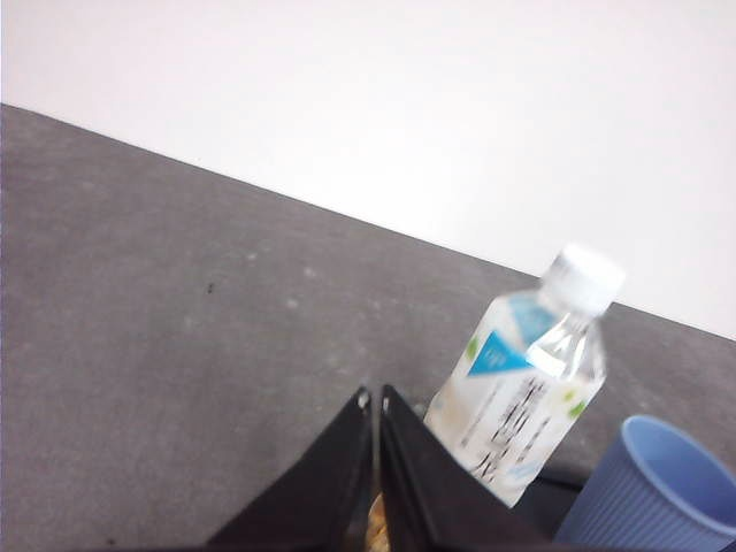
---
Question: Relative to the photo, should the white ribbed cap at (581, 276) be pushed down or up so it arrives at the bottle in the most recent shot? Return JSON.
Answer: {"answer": "down"}

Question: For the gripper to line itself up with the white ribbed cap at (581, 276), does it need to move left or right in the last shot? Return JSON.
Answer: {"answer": "right"}

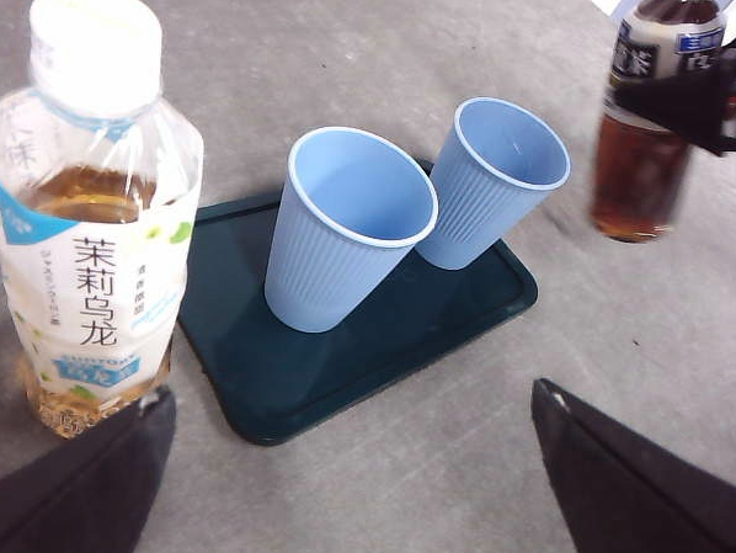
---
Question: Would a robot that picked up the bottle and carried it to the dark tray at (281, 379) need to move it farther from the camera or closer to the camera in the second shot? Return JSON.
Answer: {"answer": "farther"}

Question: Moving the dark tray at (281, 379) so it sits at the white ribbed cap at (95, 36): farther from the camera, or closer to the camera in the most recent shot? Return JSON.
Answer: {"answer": "closer"}

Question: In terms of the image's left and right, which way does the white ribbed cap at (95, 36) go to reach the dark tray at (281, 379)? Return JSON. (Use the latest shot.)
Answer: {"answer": "right"}

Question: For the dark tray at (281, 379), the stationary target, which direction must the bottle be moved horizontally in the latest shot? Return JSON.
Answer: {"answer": "right"}

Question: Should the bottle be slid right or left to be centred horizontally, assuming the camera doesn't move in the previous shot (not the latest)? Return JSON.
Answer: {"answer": "left"}

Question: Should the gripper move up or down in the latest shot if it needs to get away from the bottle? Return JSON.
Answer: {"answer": "down"}

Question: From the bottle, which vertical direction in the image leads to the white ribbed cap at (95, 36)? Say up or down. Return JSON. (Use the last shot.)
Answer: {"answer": "up"}

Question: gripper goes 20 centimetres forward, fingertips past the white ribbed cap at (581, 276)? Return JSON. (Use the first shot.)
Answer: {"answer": true}

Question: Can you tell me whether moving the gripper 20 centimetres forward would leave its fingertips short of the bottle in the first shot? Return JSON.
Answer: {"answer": false}

